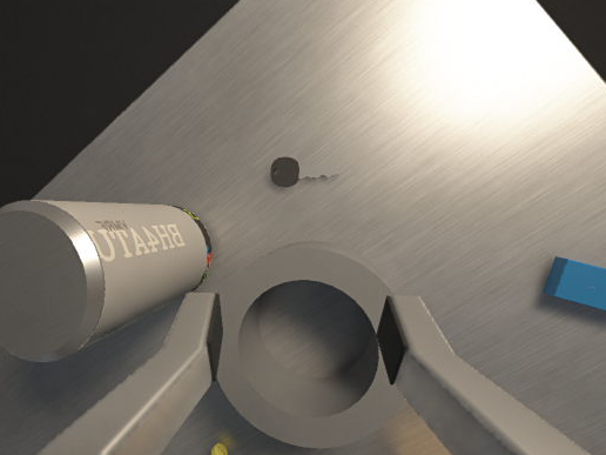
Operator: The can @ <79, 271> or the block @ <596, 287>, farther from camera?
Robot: My answer is the block.
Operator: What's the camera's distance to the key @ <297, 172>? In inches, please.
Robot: Approximately 9.2 in.
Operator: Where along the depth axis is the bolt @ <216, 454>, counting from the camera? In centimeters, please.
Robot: 24.0 cm or so.
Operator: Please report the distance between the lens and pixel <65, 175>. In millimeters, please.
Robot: It's roughly 257 mm from the lens.
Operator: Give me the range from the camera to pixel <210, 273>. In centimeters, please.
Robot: That's 24.7 cm.
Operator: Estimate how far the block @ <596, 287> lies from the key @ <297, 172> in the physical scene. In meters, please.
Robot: Straight line: 0.176 m.
